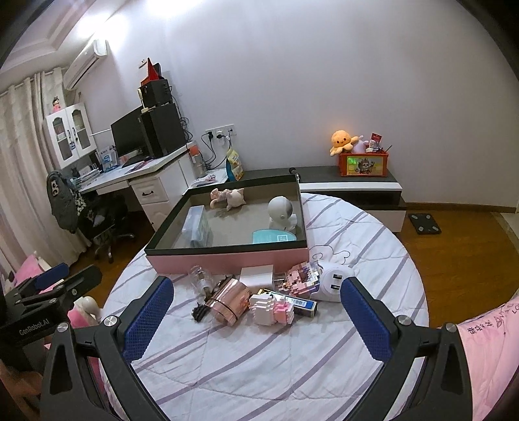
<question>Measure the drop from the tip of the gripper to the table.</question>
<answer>about 13.4 centimetres</answer>
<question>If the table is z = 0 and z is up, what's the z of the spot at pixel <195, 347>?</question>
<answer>about 0.0 centimetres</answer>
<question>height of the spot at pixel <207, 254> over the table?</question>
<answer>about 4.3 centimetres</answer>
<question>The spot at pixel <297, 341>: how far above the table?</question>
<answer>about 0.0 centimetres</answer>
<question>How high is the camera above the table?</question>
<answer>about 23.7 centimetres</answer>
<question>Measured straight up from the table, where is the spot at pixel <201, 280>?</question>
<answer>about 3.1 centimetres</answer>
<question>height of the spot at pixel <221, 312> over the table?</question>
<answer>about 2.7 centimetres</answer>
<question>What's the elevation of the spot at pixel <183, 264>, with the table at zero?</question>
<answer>about 2.1 centimetres</answer>
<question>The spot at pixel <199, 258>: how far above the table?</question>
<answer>about 3.5 centimetres</answer>
